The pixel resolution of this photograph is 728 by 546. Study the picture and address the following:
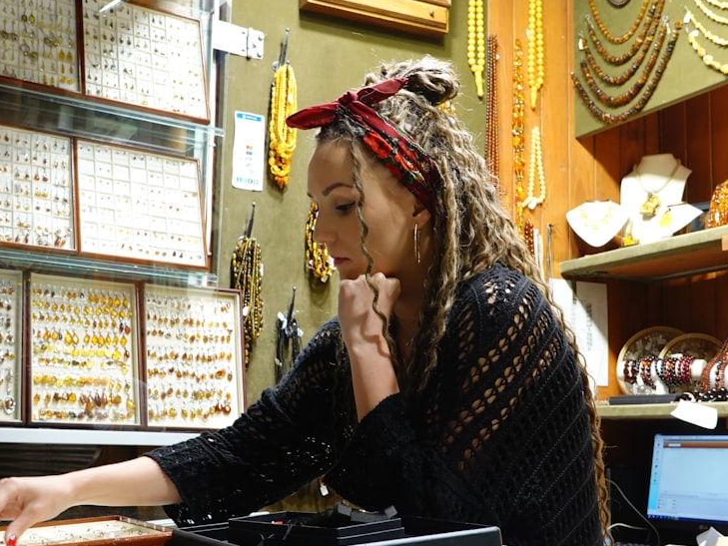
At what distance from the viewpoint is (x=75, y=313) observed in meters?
2.02

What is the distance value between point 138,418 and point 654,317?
6.35 feet

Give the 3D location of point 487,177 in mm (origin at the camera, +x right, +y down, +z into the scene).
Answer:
(191, -148, 1433)

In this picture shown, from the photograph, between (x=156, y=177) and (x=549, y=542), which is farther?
(x=156, y=177)

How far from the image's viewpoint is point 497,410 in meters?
1.09

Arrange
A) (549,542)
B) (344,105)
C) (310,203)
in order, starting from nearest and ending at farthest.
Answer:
(549,542) → (344,105) → (310,203)

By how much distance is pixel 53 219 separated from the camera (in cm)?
202

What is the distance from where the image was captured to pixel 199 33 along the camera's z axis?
237 cm

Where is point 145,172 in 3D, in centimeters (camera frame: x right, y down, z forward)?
(-51, -23, 219)

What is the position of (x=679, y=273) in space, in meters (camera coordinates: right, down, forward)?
(1.07, 0.00, 3.11)

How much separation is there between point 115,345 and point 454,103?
1.54 m

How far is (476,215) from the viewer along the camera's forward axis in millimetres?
1344

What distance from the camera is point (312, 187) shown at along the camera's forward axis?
1.33 m

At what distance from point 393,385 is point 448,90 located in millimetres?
503

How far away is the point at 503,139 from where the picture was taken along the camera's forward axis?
3.19 metres

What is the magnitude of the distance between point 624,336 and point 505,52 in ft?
3.52

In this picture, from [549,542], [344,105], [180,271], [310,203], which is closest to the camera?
[549,542]

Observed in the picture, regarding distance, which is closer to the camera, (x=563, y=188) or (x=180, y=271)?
(x=180, y=271)

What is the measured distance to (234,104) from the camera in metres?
2.75

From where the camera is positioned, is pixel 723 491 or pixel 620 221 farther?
pixel 620 221

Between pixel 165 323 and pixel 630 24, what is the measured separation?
1.81 m

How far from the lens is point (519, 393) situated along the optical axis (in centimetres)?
111

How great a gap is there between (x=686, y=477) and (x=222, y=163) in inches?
61.3
